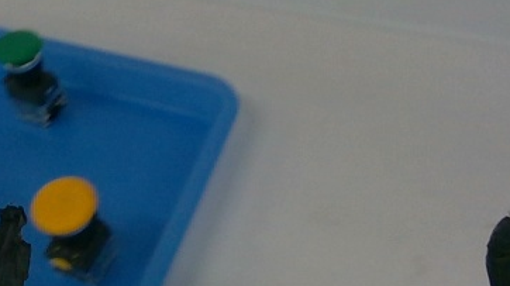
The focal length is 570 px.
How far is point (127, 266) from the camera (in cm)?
37.8
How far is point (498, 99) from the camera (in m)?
0.477
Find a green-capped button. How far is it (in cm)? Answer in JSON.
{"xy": [19, 47], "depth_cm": 42.5}
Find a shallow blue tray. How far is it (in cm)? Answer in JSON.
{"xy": [141, 128], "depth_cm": 46.3}
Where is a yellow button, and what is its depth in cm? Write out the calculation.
Location: (65, 204)
Opposite edges: (31, 206), (96, 206)
Span in the image = 96 − 31 = 65 px
True span ≈ 3.8 cm
Distance from the camera = focal length × true span / span in the image = 570 × 3.8 / 65 = 33.3 cm
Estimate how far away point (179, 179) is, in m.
0.427
